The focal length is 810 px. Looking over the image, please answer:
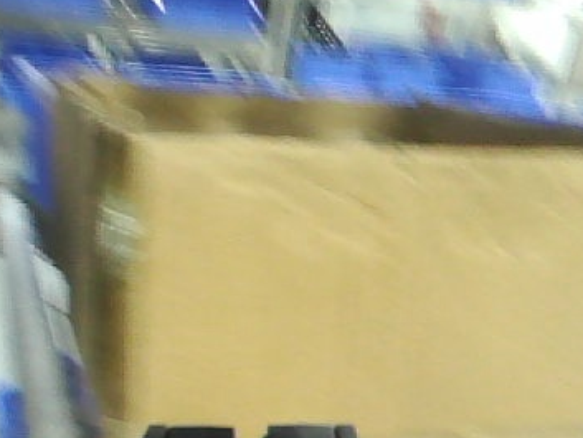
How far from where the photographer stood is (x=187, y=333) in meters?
0.363

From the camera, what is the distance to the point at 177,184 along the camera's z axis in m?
0.345

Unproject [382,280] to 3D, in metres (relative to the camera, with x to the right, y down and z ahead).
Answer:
(0.044, 0.030, 0.396)

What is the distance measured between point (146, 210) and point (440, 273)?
153 millimetres

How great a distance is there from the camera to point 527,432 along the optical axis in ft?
1.485

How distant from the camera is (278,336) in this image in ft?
1.251

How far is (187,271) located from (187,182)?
0.132 feet

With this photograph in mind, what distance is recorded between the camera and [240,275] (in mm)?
366

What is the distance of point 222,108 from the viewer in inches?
25.58

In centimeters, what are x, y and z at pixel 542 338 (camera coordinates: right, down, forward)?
(13.2, 6.3, 44.1)

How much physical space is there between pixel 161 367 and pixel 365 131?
15.35 inches

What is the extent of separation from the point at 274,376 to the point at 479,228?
125mm

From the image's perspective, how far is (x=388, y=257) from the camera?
39.4 centimetres

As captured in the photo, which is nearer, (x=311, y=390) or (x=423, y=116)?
(x=311, y=390)

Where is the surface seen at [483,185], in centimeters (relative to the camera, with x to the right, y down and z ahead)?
(9.3, -1.6, 40.5)

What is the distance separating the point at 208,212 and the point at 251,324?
0.059 meters

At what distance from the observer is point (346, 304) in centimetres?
39.2

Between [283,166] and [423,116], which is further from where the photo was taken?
[423,116]

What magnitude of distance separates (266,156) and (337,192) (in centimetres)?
4.0

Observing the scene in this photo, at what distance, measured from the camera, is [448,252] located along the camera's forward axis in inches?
16.00
